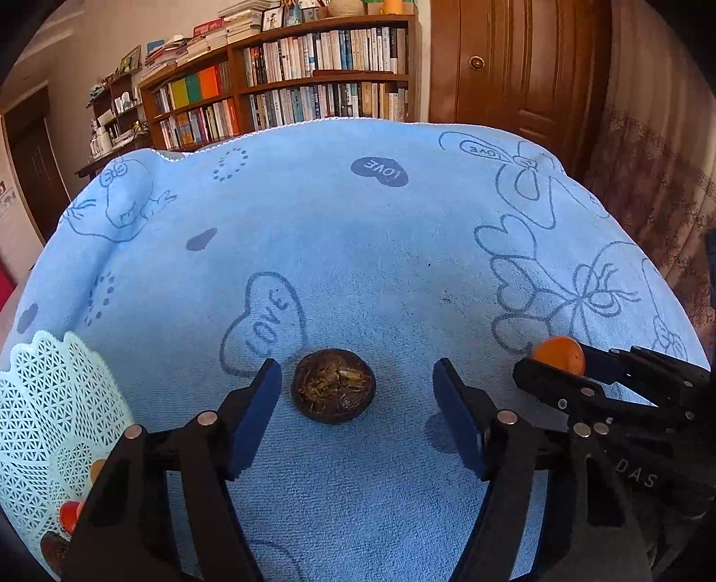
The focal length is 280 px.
Prompt: Ignoring left and right, is the dark brown round fruit at pixel x=333, y=384 up or down from the blue towel at pixel x=358, y=250 in the picture?
Response: down

Prompt: Getting the dark brown round fruit at pixel x=333, y=384 to the orange fruit at pixel x=559, y=354 means moving it which way on screen, right or left?
Response: right

Prompt: On the screen, which way vertically is the orange fruit at pixel x=559, y=354 from the blue towel at pixel x=358, y=250? Up or down?
Response: down

Prompt: Which way, left or right, should the orange fruit at pixel x=559, y=354 be dragged across the image to reach the blue towel at pixel x=358, y=250?
Response: left

